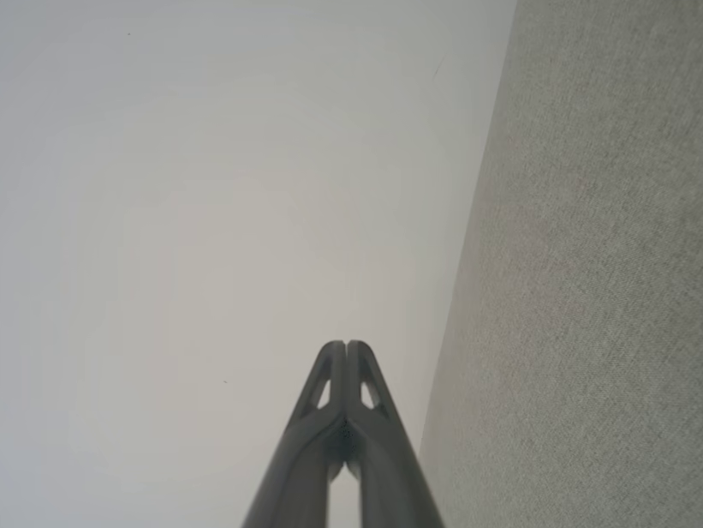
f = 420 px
Question: in the picture how much farther away the point at (300, 261) is than the point at (348, 21)
[A] 0.029 m
[B] 0.098 m
[C] 0.065 m
[D] 0.043 m
Answer: [B] 0.098 m

Question: in the picture how much farther away the point at (127, 447) is than the point at (285, 309)
[A] 0.090 m
[B] 0.059 m
Answer: [A] 0.090 m

Question: The point at (425, 261) — depth?
[A] 0.587 m
[B] 0.345 m
Answer: [A] 0.587 m

Question: Tell me how far into the scene the point at (8, 231) sits, measured from the camera.
[A] 0.755 m
[B] 0.245 m
[C] 0.519 m
[D] 0.357 m
Answer: [C] 0.519 m

Question: Give me the depth of the point at (20, 326).
[A] 0.841 m
[B] 0.394 m
[C] 0.576 m
Answer: [C] 0.576 m

